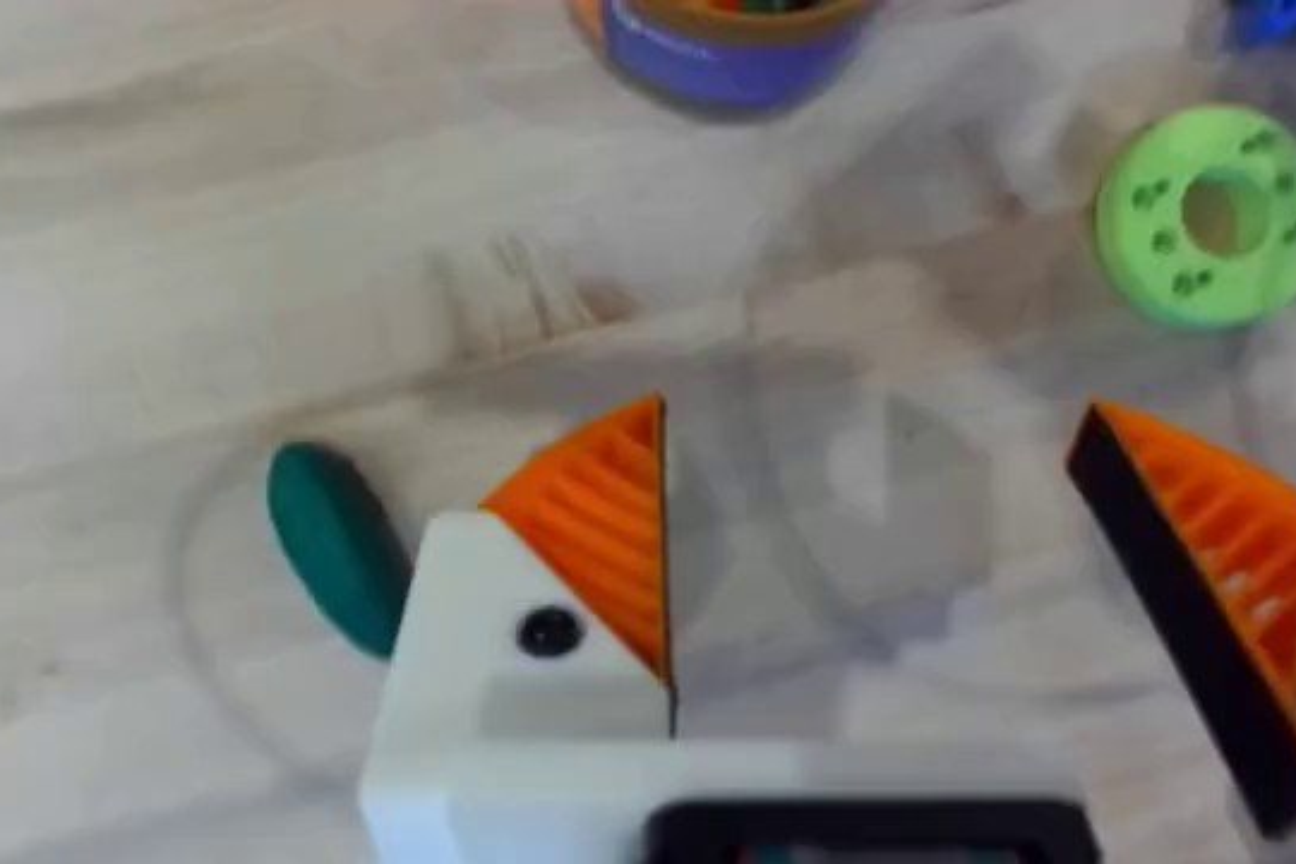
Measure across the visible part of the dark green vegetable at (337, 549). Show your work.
Physical size ≈ 3.8 cm
Endpoints: (296, 572), (390, 520)
Apparent size = √((390 - 296)² + (572 - 520)²) = 107 px
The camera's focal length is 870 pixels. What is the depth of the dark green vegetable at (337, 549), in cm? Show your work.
Depth = focal length · physical size / apparent size = 870 · 3.8 / 107 = 30.9 cm
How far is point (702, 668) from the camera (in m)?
0.345
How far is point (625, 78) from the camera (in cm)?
37.6
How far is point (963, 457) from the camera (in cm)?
36.3
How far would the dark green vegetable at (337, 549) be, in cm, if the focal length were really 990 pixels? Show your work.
Depth = focal length · physical size / apparent size = 990 · 3.8 / 107 = 35.2 cm
